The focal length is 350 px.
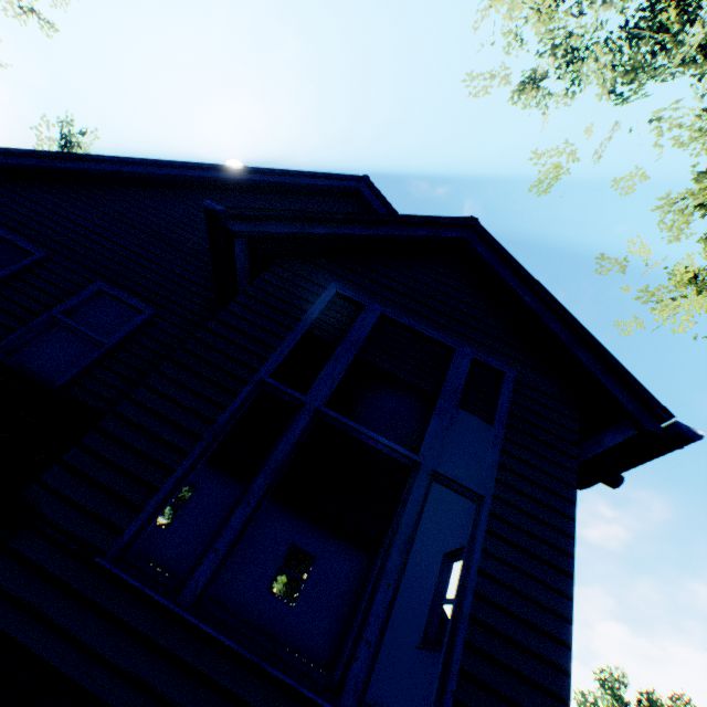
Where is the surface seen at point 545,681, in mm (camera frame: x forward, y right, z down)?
(2516, 1364, 2331)

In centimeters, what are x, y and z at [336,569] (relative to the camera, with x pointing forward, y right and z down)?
(1235, -60, 755)

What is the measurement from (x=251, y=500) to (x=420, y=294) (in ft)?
10.8

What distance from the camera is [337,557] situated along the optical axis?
12.6 metres

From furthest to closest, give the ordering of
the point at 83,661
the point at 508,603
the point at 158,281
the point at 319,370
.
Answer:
the point at 319,370
the point at 158,281
the point at 508,603
the point at 83,661

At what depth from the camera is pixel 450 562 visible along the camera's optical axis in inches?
266

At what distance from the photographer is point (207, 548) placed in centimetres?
262

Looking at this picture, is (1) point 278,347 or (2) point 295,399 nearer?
(2) point 295,399

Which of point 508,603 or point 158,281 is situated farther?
point 158,281

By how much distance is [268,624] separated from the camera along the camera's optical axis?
11094 mm

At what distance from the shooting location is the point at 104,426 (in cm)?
296

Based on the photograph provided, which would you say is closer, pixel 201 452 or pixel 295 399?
pixel 201 452

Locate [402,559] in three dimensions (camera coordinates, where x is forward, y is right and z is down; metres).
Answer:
(2.79, 0.39, 1.63)

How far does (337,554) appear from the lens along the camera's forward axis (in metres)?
12.6

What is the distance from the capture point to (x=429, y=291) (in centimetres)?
488

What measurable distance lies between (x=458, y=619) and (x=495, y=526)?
2.62 feet

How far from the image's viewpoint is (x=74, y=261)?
17.8 feet

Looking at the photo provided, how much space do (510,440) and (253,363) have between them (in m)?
2.78

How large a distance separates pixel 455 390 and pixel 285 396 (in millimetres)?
1851

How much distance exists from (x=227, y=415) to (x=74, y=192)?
6082 millimetres

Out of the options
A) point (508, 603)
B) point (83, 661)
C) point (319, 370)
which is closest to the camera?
point (83, 661)

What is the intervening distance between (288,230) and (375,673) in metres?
8.72

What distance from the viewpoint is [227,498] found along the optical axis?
42.7ft
